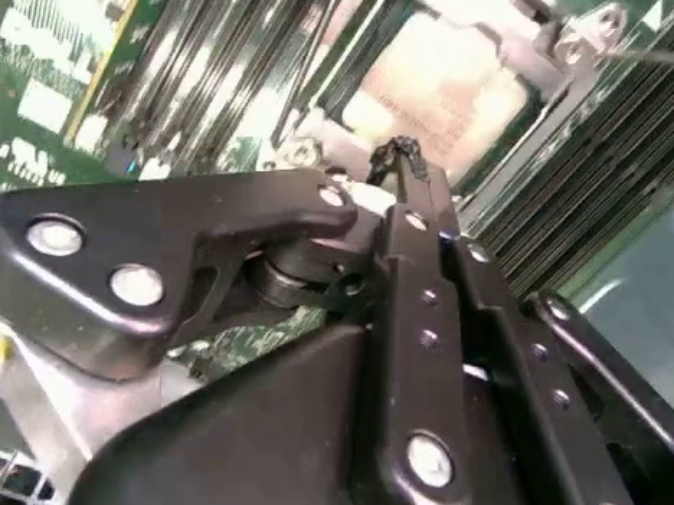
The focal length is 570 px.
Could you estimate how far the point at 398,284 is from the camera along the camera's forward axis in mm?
96

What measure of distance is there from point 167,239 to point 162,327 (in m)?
0.02

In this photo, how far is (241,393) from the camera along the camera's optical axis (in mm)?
72

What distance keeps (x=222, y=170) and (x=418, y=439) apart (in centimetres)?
13.4

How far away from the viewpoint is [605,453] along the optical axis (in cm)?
8.0

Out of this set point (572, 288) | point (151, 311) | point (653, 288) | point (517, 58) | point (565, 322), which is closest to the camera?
point (151, 311)

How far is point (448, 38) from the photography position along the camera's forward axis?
158 millimetres

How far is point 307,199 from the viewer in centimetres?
11.1

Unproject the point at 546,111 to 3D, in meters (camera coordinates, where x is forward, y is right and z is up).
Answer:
(0.170, 0.065, 0.043)

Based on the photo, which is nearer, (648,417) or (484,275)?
(648,417)

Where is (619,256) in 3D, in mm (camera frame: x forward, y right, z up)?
(200, 102, -2)

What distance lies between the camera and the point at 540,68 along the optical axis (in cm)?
16.3

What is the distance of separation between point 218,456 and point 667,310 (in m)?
0.16

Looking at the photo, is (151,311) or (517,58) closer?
(151,311)

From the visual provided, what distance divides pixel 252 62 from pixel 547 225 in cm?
11.1

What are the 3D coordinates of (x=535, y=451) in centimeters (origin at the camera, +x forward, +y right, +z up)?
(7.9, 2.7, -2.7)

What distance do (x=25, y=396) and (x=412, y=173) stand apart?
111mm

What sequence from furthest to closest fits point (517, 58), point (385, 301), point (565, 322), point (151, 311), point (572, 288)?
point (572, 288)
point (517, 58)
point (565, 322)
point (385, 301)
point (151, 311)

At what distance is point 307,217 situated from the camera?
0.11 m

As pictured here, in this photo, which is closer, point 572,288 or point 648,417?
point 648,417

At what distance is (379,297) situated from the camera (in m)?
0.10

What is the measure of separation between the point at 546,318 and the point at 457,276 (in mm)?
20

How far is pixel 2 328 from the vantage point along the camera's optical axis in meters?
0.07
